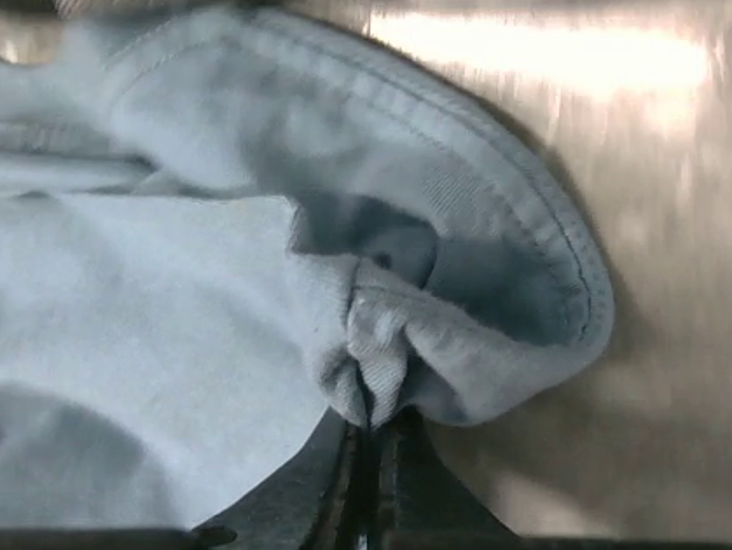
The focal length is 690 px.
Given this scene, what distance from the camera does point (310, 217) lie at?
0.141m

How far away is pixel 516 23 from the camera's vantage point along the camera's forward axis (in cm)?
12.1

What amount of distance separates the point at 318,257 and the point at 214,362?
0.182 feet

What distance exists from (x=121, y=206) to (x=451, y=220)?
0.289ft

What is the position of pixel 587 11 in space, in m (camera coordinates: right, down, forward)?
(0.037, -0.043, 0.114)

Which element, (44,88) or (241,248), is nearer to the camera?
(241,248)

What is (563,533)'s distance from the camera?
0.453ft

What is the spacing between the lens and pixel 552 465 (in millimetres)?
136

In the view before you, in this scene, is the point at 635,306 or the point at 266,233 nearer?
the point at 635,306

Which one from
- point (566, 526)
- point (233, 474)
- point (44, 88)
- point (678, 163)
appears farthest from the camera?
point (44, 88)

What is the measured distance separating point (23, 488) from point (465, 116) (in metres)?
0.166

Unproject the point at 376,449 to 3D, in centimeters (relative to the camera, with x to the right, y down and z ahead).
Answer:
(0.2, 2.8, 10.7)

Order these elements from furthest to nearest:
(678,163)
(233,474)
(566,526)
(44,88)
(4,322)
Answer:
(4,322)
(44,88)
(233,474)
(566,526)
(678,163)

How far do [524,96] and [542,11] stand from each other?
14 millimetres

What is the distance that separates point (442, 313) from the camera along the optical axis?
0.390 feet

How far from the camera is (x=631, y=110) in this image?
113 mm

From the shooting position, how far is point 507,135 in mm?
125

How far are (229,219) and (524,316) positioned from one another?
6.7cm

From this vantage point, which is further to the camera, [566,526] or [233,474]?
[233,474]

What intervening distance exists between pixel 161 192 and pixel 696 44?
117 millimetres

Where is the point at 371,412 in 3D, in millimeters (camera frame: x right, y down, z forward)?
(1, 25, 124)

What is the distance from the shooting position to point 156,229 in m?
0.168

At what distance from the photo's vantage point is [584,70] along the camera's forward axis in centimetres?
11.6
